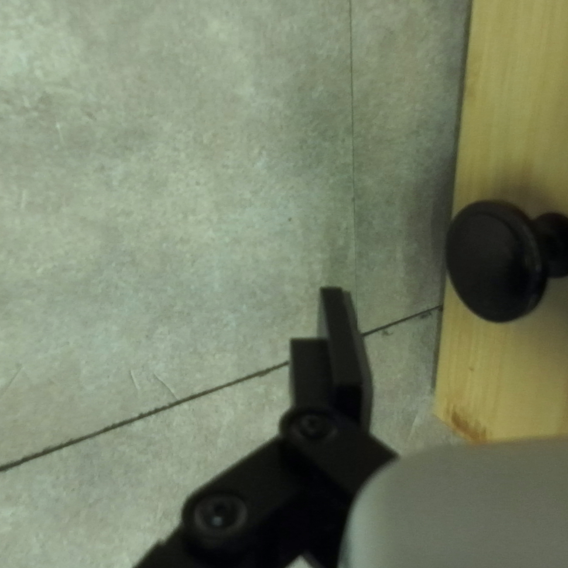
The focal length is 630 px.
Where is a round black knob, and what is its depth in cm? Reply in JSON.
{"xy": [510, 251], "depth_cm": 14.7}
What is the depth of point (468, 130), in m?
0.181
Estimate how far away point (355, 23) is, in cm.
16.6
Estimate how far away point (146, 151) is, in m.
0.152
